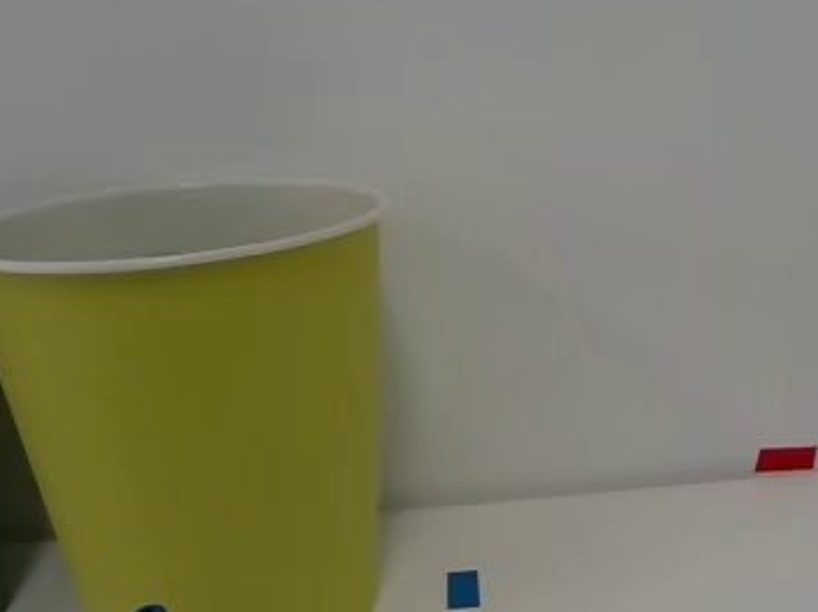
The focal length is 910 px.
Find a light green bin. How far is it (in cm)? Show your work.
Position in the image: (202, 427)
Edge pixels: (22, 439), (378, 439)
Apparent size = 378 - 22 = 356 px
Actual size: about 17.0 cm
Distance from the camera = focal length * actual size / apparent size = 910 * 17.0 / 356 = 43.5 cm
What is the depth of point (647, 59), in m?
0.544
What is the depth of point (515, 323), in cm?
60.1
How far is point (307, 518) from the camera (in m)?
0.448
